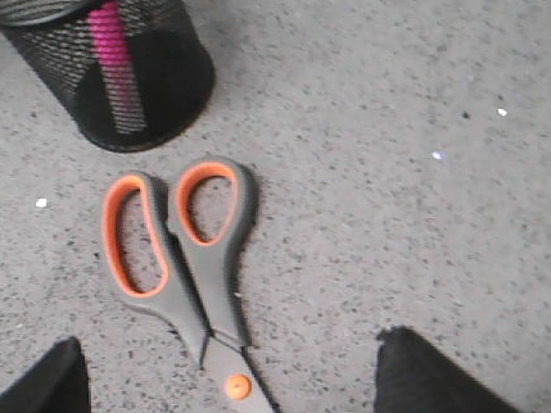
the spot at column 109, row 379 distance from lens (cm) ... 27.0
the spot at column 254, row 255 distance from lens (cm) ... 28.4
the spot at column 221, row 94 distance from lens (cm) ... 33.7
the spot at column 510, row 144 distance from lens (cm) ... 28.3
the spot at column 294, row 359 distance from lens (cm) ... 25.6
